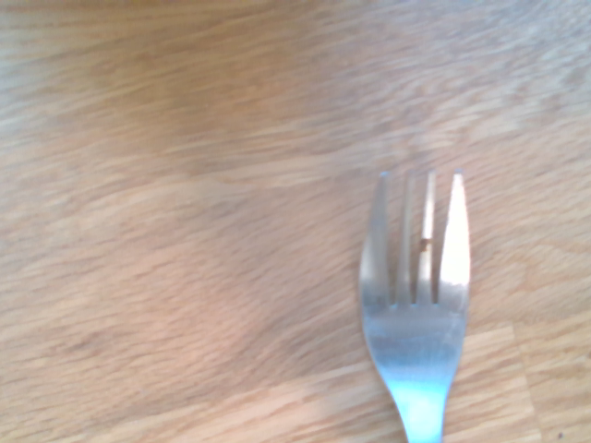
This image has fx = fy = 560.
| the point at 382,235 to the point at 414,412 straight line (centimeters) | 4.1 |
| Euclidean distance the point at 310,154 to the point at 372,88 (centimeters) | 2.2 |
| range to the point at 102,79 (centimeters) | 13.6 |
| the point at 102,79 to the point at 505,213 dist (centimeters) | 10.3 |
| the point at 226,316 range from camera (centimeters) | 13.4 |
